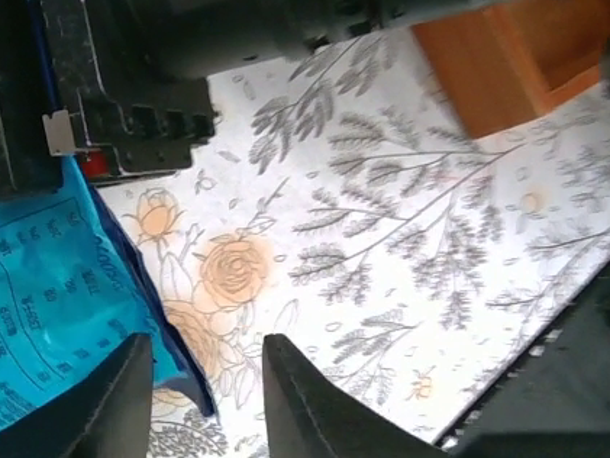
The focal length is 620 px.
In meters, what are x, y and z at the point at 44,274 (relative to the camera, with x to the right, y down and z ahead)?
(-0.071, 0.012, 0.161)

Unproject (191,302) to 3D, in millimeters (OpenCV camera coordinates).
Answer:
(-46, 30, 248)

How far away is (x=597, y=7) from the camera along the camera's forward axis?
305 millimetres

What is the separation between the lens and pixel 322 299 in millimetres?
264

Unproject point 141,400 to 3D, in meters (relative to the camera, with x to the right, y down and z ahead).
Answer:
(-0.037, 0.038, 0.134)

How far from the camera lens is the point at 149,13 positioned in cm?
13.6

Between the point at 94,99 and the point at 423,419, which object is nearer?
the point at 94,99

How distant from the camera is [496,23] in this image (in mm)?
241

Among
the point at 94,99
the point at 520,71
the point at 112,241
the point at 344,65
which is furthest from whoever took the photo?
the point at 344,65

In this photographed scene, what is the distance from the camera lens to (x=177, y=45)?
0.14 meters

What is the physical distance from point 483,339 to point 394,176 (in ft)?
0.27

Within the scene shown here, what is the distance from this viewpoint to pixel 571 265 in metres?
0.30

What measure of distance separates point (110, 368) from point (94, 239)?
0.05m

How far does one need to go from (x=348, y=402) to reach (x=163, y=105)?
92 mm

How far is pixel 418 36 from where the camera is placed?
0.28 m

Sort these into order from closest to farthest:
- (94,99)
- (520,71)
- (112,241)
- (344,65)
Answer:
(94,99)
(112,241)
(520,71)
(344,65)

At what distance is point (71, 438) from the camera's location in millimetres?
77

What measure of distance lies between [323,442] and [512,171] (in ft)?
0.78

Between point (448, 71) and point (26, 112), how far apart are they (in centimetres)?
19.1

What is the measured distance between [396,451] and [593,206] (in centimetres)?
26.0

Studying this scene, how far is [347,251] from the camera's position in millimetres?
268

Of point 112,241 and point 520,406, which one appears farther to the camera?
point 520,406

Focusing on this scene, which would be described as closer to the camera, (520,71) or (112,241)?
(112,241)
